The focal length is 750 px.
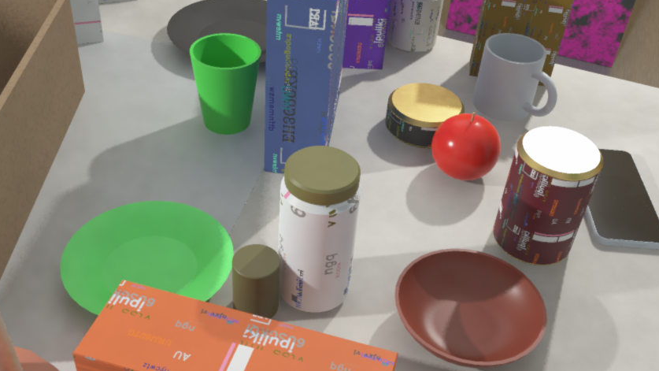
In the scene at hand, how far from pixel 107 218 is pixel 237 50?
241mm

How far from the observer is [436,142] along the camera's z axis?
0.761m

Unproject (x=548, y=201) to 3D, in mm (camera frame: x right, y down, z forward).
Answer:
(187, 13, 642)

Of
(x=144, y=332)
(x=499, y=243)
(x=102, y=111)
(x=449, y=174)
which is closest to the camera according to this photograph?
(x=144, y=332)

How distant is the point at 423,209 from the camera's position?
74.3cm

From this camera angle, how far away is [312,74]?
2.264ft

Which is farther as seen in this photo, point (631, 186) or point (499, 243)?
point (631, 186)

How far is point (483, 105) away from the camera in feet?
2.873

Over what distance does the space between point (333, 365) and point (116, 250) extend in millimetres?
258

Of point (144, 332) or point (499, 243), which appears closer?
point (144, 332)

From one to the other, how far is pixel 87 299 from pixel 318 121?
26.6 centimetres

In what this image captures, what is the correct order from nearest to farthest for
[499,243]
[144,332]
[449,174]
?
[144,332] → [499,243] → [449,174]

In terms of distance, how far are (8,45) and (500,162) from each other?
1.786 ft

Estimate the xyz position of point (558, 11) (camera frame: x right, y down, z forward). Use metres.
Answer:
(0.266, -0.202, 0.874)

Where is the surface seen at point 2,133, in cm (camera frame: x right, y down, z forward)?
(-27.1, -4.3, 62.6)

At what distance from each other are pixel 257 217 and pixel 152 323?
8.52 inches

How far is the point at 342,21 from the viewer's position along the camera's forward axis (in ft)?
2.470

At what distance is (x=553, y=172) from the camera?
2.053 feet

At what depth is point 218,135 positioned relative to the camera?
31.96 inches

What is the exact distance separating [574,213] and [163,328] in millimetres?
361

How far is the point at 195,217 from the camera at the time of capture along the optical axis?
68.8 centimetres

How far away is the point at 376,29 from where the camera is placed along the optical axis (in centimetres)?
90.4

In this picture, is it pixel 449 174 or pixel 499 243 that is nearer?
pixel 499 243
